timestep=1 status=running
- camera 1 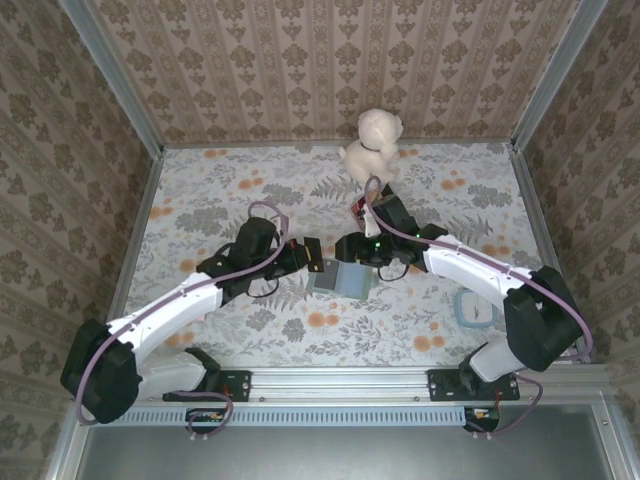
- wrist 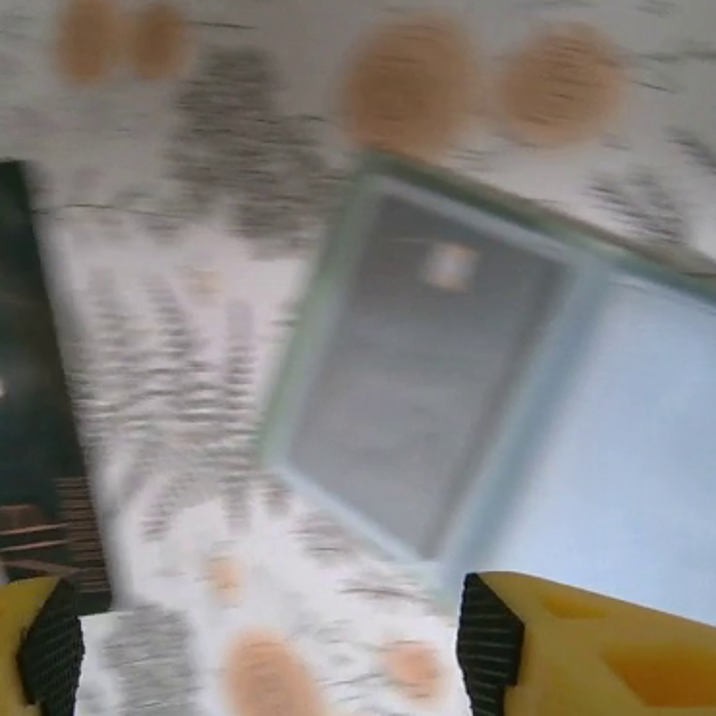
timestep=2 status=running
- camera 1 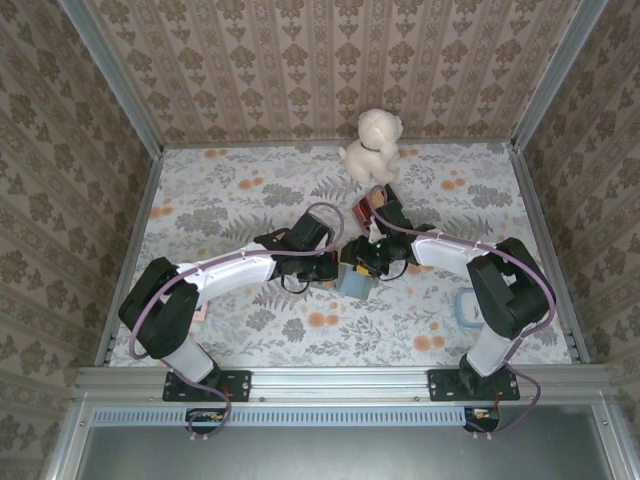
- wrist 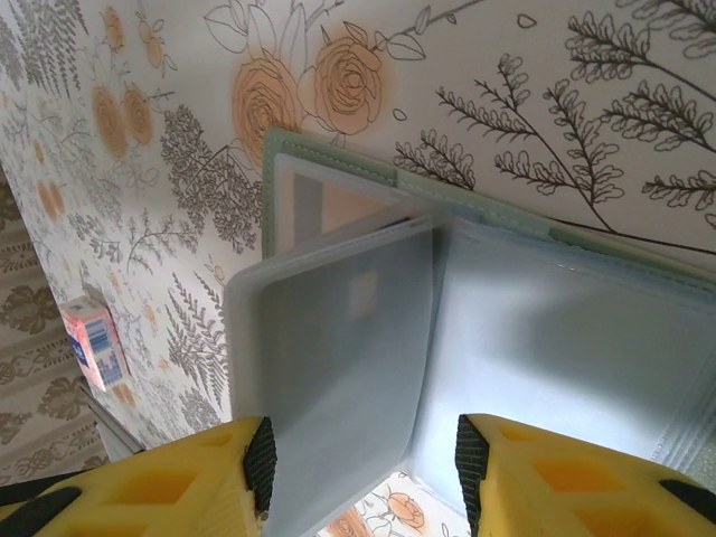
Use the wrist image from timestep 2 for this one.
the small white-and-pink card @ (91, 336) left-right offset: 229 mm left
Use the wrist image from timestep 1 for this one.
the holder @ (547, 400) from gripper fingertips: 109 mm
